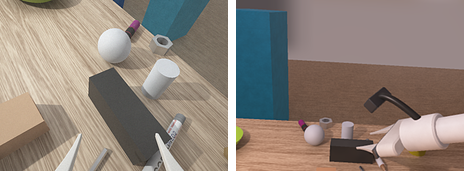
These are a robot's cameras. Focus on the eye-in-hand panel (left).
Q1. Which one is farther, camera-wise: the cylinder at column 160, row 78 or the nut at column 159, row 48?
A1. nut

Q2. Give the depth of the battery at column 132, row 28 relative to the camera. Answer in cm.
A2. 29.7

Q3. Please report the distance between the lens and the marker at column 173, row 132. Answer in cm.
A3. 18.4

